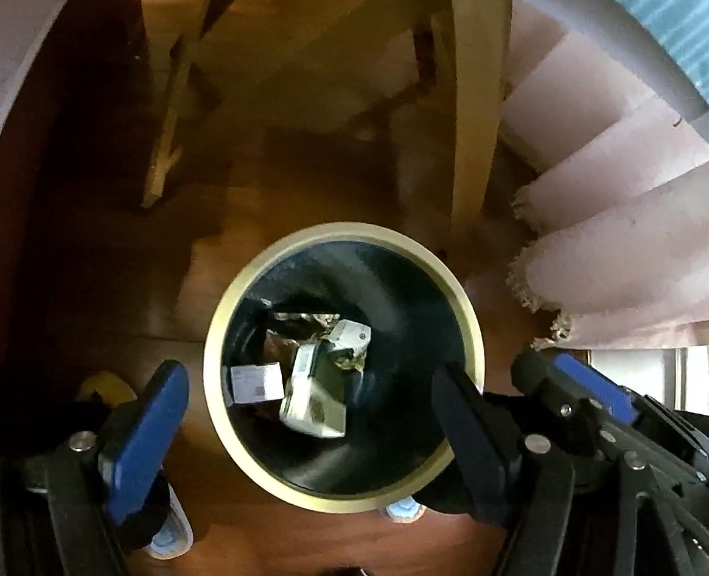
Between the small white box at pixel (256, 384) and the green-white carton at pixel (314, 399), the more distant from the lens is the green-white carton.
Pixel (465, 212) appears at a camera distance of 42.7 cm.
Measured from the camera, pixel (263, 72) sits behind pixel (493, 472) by 51.7 cm.
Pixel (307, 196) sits 56.9 cm from the camera.
